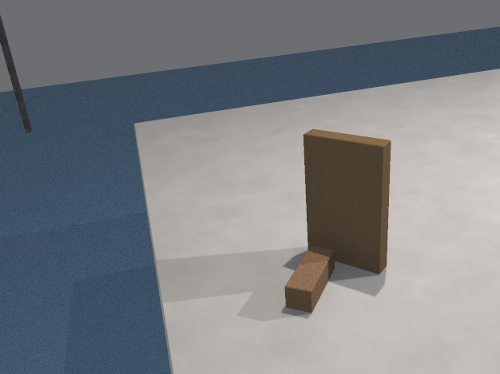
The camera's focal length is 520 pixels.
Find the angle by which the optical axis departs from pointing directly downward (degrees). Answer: 65 deg
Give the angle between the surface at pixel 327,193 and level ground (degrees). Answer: 90 deg
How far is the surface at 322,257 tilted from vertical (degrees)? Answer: 90 deg
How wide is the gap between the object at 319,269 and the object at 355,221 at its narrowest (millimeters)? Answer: 13 mm
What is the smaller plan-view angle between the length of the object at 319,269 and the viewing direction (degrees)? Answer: 27 deg
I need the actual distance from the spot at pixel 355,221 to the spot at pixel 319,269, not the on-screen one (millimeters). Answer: 61 mm
